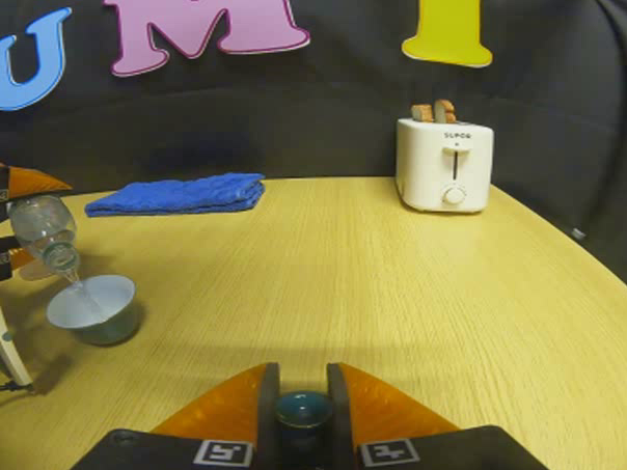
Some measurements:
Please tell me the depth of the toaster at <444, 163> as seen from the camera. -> About 444 millimeters.
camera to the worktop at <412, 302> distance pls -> About 287 millimeters.
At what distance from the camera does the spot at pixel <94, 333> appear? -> About 216 millimeters.
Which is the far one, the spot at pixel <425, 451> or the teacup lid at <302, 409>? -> The teacup lid at <302, 409>.
